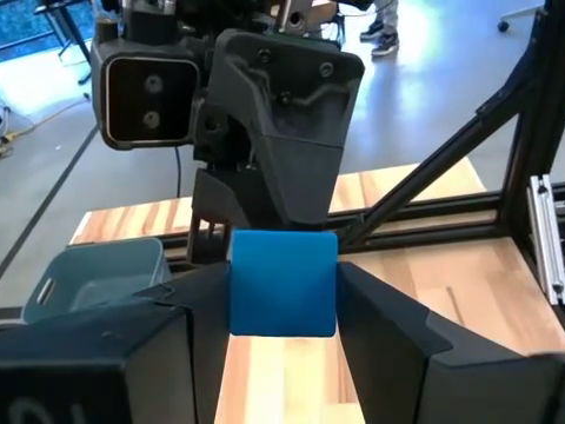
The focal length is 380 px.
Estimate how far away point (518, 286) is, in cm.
47.2
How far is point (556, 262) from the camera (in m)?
0.45
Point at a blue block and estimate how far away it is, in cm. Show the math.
Position in the image: (283, 280)
Opposite edges: (281, 336), (284, 231)
Span in pixels = √((284 - 281)² + (336 - 231)²) = 105 px
Actual span ≈ 2.8 cm
Distance from the camera = focal length · actual span / span in pixels = 380 · 2.8 / 105 = 10.1 cm
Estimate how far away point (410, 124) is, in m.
2.18
